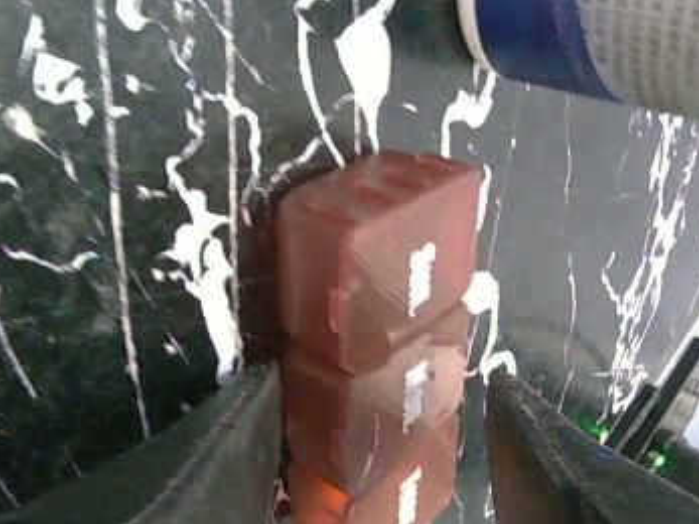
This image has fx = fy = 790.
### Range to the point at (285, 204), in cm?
That's 13.3 centimetres.

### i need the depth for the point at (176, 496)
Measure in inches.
3.4 inches, roughly.

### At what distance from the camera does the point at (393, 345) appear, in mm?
Around 140 millimetres.

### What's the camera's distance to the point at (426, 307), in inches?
Somewhere near 5.7 inches.

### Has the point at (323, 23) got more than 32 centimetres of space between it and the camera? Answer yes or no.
No.

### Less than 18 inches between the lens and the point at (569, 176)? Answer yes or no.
Yes.

